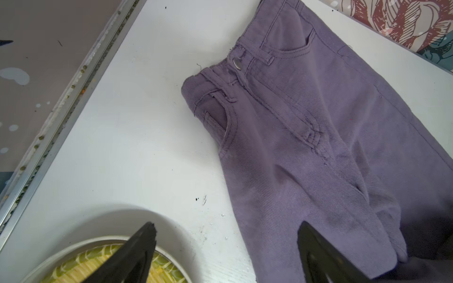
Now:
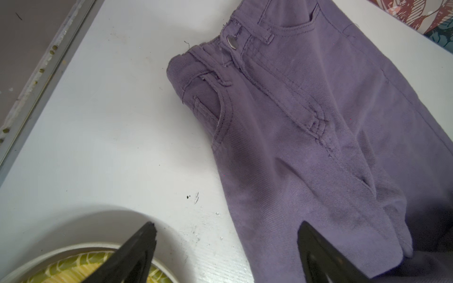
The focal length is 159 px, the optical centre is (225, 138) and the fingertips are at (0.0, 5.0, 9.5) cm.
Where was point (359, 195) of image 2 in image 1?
[353, 201]
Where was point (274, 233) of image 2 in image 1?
[273, 230]
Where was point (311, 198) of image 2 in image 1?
[308, 202]
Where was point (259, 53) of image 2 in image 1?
[261, 72]
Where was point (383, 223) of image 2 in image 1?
[376, 227]
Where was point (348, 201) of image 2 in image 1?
[342, 205]
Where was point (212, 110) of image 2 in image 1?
[220, 123]
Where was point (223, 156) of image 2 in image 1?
[228, 162]
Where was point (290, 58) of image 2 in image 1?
[288, 77]
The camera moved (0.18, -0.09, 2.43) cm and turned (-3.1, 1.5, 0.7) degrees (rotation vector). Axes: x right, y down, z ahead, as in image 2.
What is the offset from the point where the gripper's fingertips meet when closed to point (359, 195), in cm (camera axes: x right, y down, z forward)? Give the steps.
In image 1: (353, 201)
Lens distortion: small
Corrected for the turn = (353, 201) rotated by (3.1, -1.5, -0.7) degrees = (345, 189)
Parallax in x = 345 - 359 = -14 px
Pixels from centre = 345 - 225 = 120 px
Depth = (focal length × move right - pixels from centre × move ahead) / parallax = (159 × 0.18 - 120 × 2.43) / (-14) = (28.62 - 291.6) / (-14) = -262.98 / (-14) = 18.8 cm
Right of the camera ≈ 15.8 cm
Down from the camera ≈ 6.4 cm
From the fingertips = (right, down, depth) - fingertips = (15.8, 6.4, 18.8) - (0.0, 5.0, 9.5) = (15.8, 1.4, 9.3) cm
Would closing now pinch that exact spot? no
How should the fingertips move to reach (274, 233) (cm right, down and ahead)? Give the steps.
In image 1: (273, 230)
Lens distortion: small
Corrected for the turn = (273, 230) rotated by (3.1, -1.5, -0.7) degrees = (268, 218)
Parallax in y = 218 - 233 = -15 px
Pixels from centre = 218 - 138 = 80 px
Depth = (focal length × move down - pixels from centre × move ahead) / parallax = (159 × (-0.09) - 80 × 2.43) / (-15) = (-14.31 - 194.4) / (-15) = -208.71 / (-15) = 13.9 cm
Right of the camera ≈ 4.3 cm
Down from the camera ≈ 7.8 cm
From the fingertips = (right, down, depth) - fingertips = (4.3, 7.8, 13.9) - (0.0, 5.0, 9.5) = (4.3, 2.8, 4.4) cm
Would closing now pinch that exact spot? no
